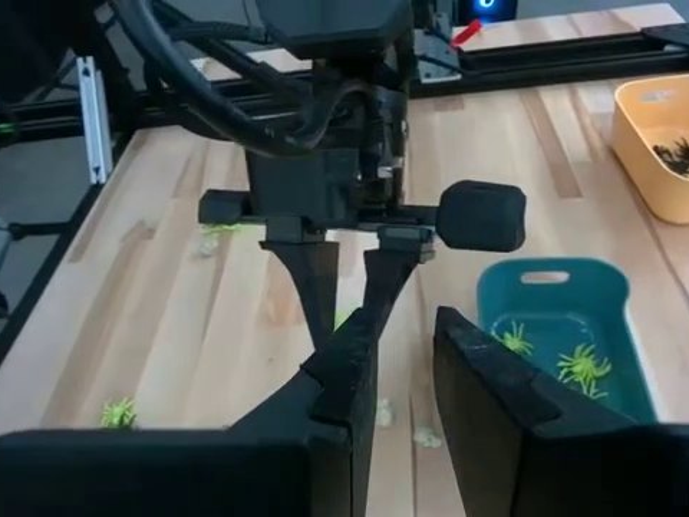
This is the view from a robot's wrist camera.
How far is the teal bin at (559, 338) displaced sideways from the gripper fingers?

right by 0.132 m

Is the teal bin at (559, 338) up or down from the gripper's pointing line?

down

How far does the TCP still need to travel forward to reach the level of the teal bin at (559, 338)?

0.211 m

